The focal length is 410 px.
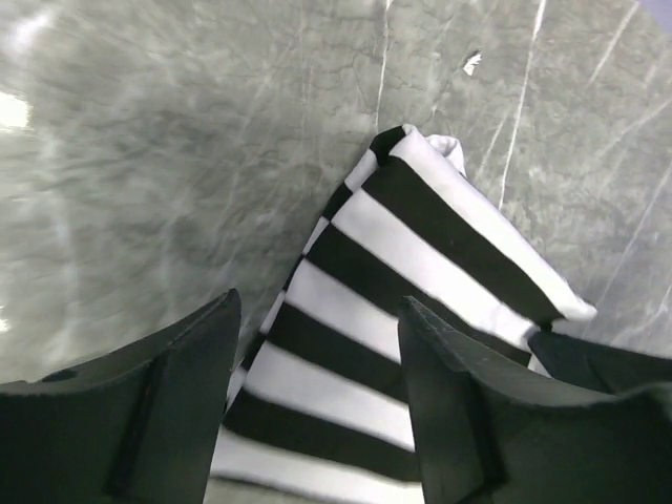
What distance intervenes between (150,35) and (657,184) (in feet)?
1.29

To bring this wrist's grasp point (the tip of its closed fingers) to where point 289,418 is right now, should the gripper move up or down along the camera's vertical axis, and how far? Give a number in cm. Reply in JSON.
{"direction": "down", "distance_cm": 5.4}

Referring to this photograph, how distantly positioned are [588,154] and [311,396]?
0.820 feet

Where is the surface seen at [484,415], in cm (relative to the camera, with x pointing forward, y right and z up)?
(6.6, 2.4, -2.6)

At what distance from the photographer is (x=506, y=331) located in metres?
0.24

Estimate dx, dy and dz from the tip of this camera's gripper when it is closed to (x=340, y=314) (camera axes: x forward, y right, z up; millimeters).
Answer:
(38, 9, -9)

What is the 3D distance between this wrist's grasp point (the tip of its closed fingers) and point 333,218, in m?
0.04

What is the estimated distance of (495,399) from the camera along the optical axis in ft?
0.20

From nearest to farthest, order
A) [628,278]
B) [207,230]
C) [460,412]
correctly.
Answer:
[460,412] → [207,230] → [628,278]

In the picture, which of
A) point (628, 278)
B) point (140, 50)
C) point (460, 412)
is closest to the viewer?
point (460, 412)

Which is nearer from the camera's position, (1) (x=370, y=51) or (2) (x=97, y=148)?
(2) (x=97, y=148)

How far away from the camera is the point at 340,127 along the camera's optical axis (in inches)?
7.30

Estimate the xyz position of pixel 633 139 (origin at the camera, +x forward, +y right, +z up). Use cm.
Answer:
(30.6, 22.5, 8.7)

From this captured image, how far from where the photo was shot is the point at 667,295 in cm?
41.0

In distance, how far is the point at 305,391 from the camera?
182mm

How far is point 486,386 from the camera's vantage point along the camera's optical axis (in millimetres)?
69

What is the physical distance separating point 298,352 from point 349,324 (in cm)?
2.7

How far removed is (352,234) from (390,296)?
0.125 ft

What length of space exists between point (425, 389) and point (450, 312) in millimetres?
109

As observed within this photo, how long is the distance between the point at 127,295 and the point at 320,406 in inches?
3.79

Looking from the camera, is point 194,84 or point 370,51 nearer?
point 194,84

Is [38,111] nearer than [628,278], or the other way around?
[38,111]

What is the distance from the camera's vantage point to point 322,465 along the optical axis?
0.19 metres

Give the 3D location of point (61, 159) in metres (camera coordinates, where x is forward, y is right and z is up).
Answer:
(0.137, -0.092, 0.032)

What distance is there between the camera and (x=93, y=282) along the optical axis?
0.15 m

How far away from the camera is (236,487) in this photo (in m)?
0.20

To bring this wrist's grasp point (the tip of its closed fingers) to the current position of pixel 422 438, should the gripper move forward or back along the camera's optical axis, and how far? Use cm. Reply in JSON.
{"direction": "back", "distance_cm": 3.8}
